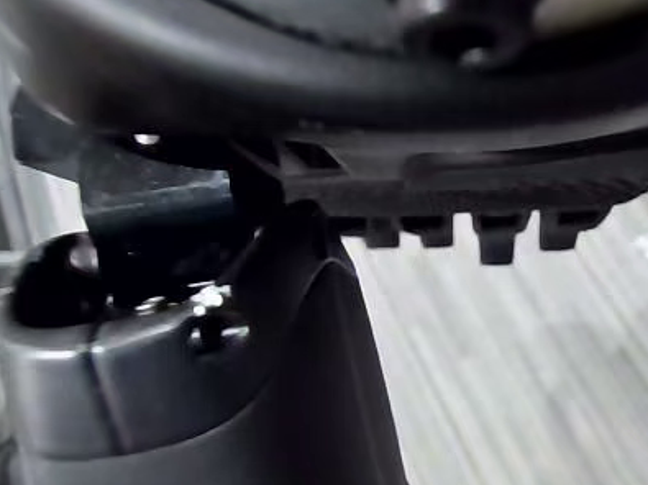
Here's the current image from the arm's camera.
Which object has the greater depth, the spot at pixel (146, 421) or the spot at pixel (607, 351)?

The spot at pixel (607, 351).

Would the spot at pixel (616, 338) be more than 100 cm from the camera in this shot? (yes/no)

No.

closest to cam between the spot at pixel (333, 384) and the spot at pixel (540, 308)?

The spot at pixel (333, 384).

